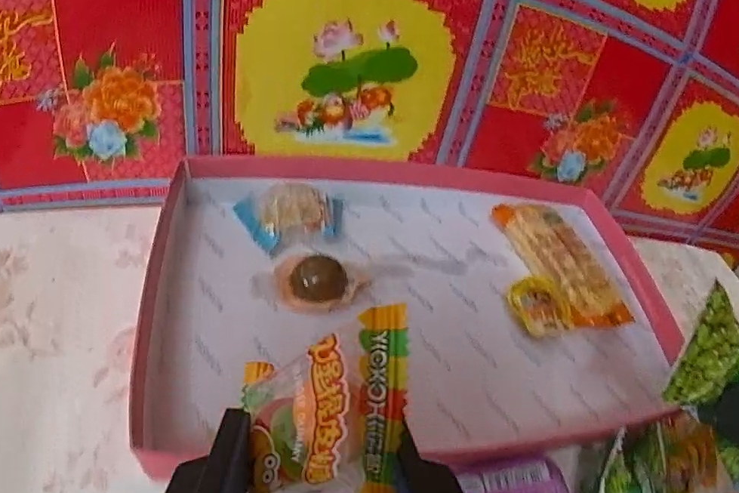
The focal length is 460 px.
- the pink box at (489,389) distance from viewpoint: 21 centimeters
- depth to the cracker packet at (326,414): 10 centimeters
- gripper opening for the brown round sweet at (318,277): 3 centimeters
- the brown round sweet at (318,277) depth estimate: 22 centimeters
